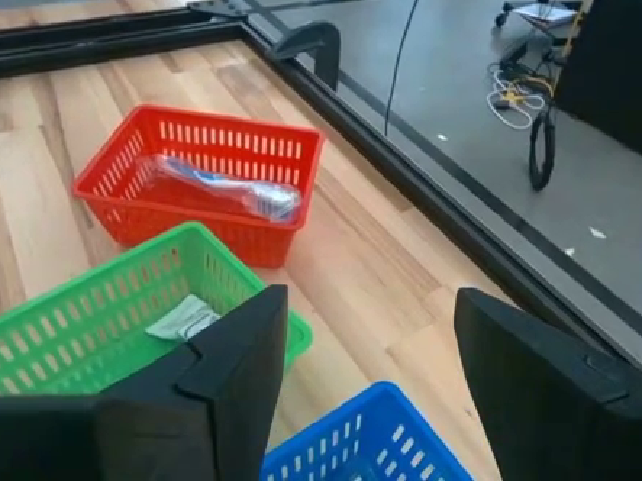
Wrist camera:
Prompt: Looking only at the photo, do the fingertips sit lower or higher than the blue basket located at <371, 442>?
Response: higher

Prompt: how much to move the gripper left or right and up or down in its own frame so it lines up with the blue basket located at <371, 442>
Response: 7 mm right; 134 mm down

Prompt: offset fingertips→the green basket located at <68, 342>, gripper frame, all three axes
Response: 159 mm left; 97 mm down; 122 mm forward

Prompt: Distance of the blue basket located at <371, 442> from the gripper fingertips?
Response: approx. 161 mm

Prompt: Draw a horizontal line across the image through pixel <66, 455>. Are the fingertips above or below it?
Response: above

